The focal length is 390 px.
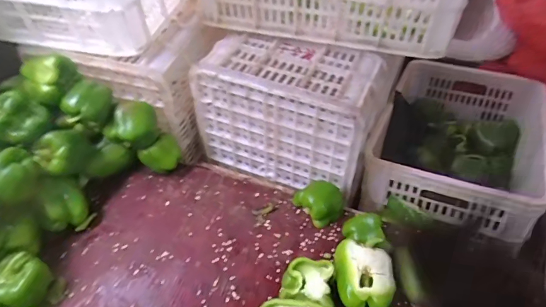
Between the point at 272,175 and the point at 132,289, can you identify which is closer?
the point at 132,289

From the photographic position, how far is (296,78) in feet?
2.351

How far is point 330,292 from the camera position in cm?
61.8

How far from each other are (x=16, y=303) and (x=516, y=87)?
117.2 centimetres

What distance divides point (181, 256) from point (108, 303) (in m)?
0.135

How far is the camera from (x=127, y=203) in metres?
0.774

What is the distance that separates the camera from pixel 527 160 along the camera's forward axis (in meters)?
0.896

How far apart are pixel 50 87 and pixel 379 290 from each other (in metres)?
0.656

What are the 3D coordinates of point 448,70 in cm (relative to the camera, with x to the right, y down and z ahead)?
(47.3, -22.5, 105.8)

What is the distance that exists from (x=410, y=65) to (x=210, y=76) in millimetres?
544

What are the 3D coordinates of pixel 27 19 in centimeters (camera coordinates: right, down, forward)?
(-46.5, -25.4, 74.3)

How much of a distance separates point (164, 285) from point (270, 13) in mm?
534

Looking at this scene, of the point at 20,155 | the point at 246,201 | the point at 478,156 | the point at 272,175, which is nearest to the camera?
the point at 20,155

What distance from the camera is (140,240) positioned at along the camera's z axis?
0.725 m

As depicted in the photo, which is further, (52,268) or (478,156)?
(478,156)

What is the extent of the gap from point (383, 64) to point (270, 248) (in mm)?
401

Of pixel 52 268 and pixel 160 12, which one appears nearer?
pixel 52 268

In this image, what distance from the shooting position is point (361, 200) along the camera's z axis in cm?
97.4

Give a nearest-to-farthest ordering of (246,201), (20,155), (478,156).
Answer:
(20,155) → (246,201) → (478,156)

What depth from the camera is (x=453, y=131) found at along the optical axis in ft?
3.512

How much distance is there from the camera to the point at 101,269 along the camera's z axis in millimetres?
684

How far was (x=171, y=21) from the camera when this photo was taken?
0.870 m

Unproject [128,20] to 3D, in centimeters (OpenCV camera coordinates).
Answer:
(-26.1, -24.0, 70.9)
